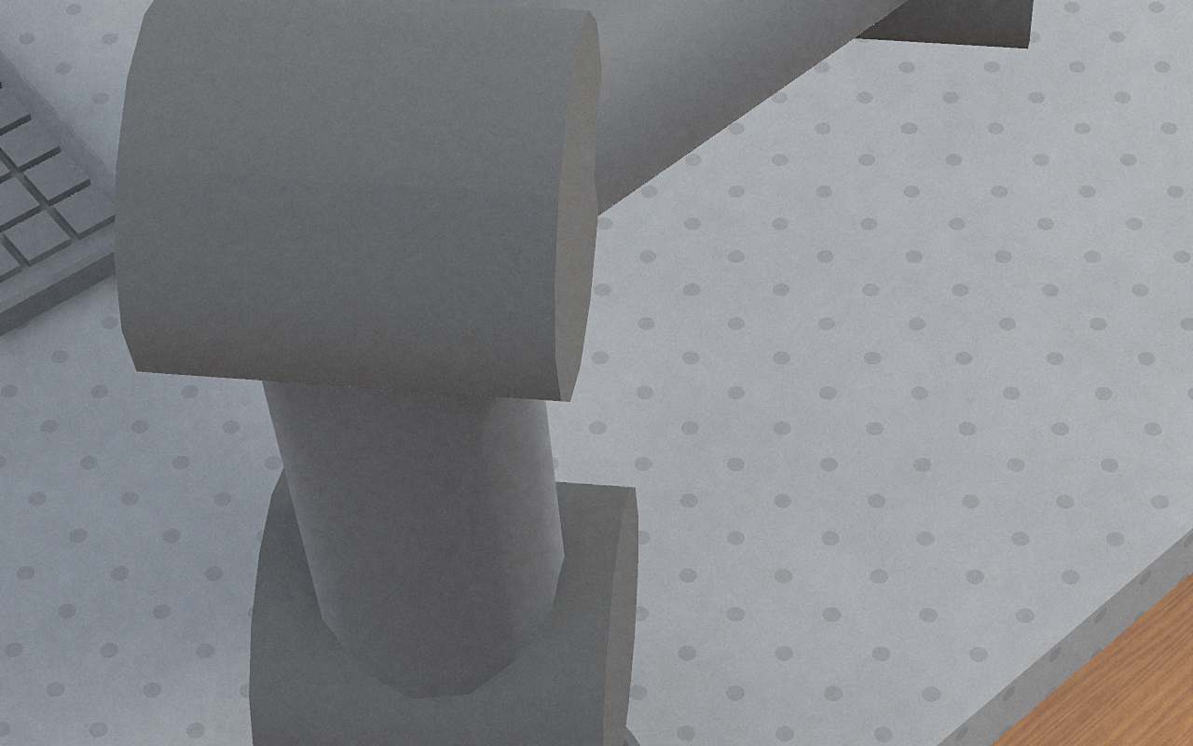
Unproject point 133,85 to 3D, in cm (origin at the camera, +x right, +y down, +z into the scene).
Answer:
(-9.4, -5.8, 74.5)

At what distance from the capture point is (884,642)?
1.10 m

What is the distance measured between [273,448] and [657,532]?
0.13 meters

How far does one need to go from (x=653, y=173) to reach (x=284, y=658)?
171mm

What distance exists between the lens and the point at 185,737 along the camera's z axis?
1.09 m

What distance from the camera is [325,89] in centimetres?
74.2

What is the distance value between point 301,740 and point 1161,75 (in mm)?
460

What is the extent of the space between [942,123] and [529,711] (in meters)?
0.39

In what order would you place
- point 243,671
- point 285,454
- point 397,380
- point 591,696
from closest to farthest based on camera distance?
point 397,380 → point 285,454 → point 591,696 → point 243,671

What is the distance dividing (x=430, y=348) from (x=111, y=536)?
41.0 cm

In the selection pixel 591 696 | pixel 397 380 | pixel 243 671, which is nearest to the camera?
pixel 397 380

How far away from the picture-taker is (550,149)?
0.73 metres

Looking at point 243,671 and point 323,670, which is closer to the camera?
point 323,670

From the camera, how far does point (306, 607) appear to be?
924 millimetres

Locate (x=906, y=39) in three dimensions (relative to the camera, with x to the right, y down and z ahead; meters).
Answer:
(0.083, -0.090, 0.992)

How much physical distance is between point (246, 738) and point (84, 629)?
0.216 feet

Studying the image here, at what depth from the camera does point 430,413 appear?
79.9 cm

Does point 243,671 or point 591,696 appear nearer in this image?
point 591,696

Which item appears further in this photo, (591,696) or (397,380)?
(591,696)

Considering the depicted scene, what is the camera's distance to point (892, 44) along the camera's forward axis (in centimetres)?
126.8

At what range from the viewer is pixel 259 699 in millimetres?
928

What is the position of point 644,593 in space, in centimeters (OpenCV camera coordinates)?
(1.5, 6.7, 111.9)

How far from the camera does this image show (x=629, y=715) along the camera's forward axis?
3.577 ft
